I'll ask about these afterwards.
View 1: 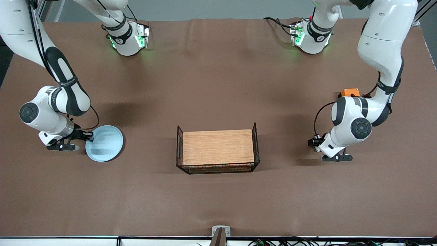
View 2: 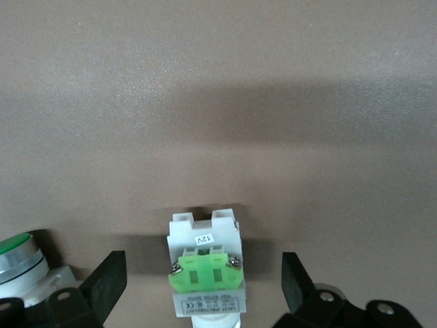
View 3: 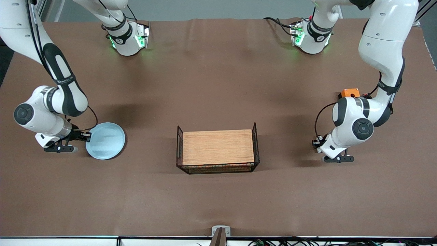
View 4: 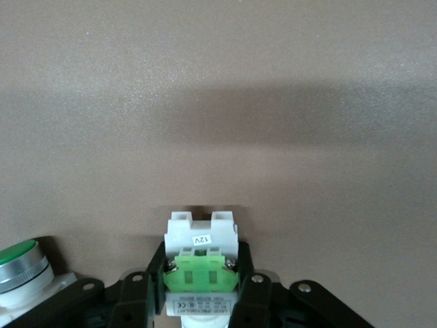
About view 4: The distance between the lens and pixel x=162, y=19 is 130mm.
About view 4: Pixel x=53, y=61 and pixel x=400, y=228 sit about 211mm from each other.
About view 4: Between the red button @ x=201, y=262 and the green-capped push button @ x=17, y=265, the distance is 99mm.
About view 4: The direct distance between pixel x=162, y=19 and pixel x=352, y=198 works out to 138mm.
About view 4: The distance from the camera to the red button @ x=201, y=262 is 128mm.
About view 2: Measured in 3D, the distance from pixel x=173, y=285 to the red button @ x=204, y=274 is 17mm.
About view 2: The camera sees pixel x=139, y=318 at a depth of 171mm.
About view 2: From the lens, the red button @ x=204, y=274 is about 130mm away.
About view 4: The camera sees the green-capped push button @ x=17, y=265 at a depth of 139mm.
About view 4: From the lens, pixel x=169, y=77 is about 136mm away.
